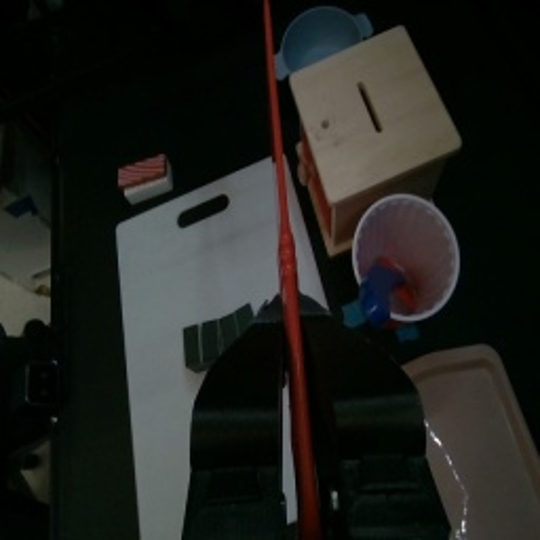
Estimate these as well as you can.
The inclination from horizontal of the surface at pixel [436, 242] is 82 deg.
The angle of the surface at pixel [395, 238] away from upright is 7 deg.
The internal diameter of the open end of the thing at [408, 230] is 9.0 cm.
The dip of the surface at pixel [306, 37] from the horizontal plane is 59 deg.
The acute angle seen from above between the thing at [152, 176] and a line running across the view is 9 deg.
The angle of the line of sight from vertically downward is 25 deg.
